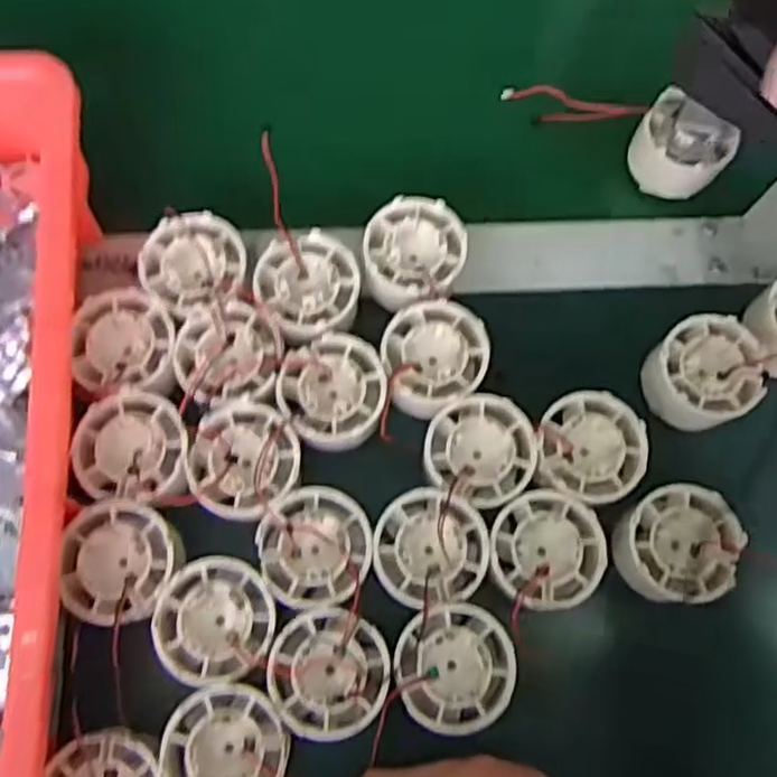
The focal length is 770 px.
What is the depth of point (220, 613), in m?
0.335
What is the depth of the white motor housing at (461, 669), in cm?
34.3
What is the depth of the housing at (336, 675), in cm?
33.9
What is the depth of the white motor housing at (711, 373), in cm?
39.0
